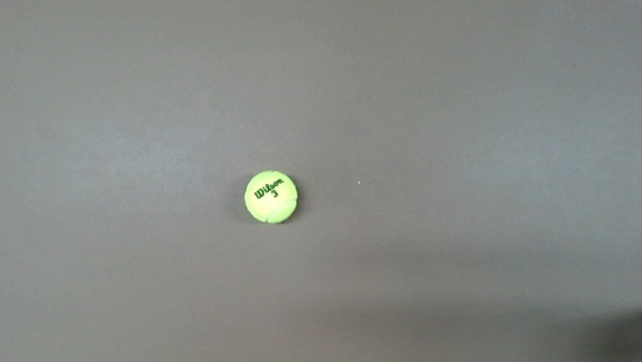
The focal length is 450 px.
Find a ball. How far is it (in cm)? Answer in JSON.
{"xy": [269, 192], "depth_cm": 57.6}
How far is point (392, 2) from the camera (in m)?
0.60
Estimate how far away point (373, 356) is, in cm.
65.5
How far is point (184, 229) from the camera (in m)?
0.65
